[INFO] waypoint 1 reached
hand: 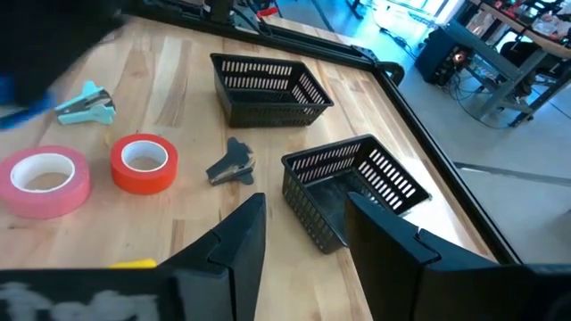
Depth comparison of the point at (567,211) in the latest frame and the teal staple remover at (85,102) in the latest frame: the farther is the point at (567,211) in the latest frame.
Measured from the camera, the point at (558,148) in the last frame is 3.25m away.
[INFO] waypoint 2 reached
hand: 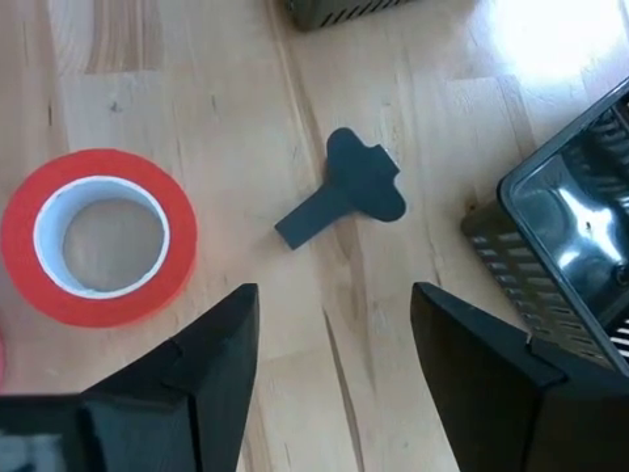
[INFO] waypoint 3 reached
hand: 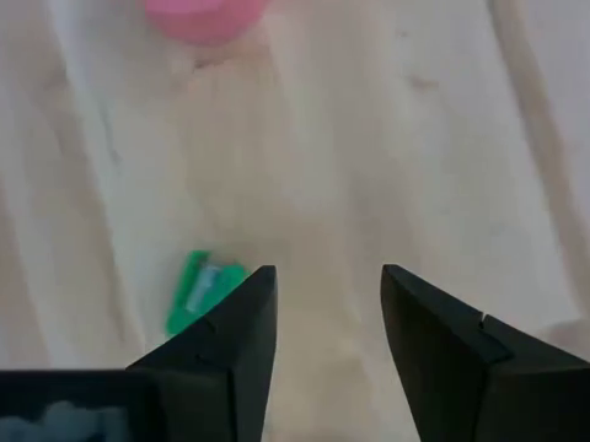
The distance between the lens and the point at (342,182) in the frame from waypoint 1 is 0.38m.
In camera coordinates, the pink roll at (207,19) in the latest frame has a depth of 0.15m.
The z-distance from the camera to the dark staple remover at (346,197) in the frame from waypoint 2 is 0.15m.
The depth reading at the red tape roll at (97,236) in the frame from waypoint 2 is 0.16m.
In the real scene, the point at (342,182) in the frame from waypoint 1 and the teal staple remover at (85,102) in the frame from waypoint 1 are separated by 0.31m, point to point.
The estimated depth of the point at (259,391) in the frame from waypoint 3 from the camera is 0.08m.
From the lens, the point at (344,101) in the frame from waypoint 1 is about 0.54m away.
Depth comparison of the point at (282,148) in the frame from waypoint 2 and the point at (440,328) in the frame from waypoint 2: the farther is the point at (282,148) in the frame from waypoint 2.
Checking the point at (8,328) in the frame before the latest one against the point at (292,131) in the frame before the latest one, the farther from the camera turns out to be the point at (292,131) in the frame before the latest one.
